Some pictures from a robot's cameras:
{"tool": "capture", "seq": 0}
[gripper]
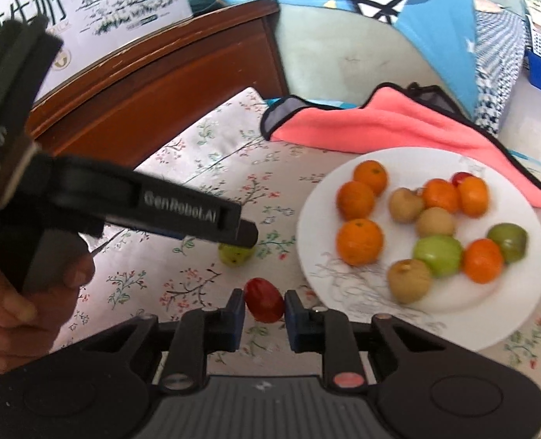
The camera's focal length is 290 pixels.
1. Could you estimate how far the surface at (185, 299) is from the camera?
22.0 centimeters
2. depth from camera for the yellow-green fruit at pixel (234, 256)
22.0 centimeters
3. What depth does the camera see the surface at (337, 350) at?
6.9 centimeters
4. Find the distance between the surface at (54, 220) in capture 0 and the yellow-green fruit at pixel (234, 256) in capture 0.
14.0 centimeters
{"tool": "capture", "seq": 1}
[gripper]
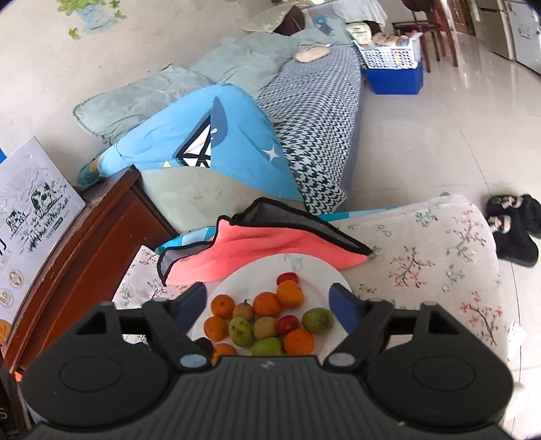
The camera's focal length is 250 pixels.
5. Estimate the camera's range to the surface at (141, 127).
39.8 centimeters
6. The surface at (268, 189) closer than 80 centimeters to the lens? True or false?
True
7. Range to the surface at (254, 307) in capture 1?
28.2 centimeters
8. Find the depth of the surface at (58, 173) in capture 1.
37.8 centimeters
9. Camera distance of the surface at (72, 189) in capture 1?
41.0 centimeters
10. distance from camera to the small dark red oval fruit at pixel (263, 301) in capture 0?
12.5 centimeters
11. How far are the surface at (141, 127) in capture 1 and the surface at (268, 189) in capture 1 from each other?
26.7 centimeters
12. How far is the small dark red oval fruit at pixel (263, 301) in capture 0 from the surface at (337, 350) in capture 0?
6.0 centimeters
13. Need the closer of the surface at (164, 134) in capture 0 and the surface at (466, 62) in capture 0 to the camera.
The surface at (466, 62) in capture 0
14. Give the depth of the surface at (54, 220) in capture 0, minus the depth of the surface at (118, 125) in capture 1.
-55.2 centimeters
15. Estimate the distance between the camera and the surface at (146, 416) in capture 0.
4.2 centimeters
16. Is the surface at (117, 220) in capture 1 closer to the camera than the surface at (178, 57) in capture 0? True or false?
False
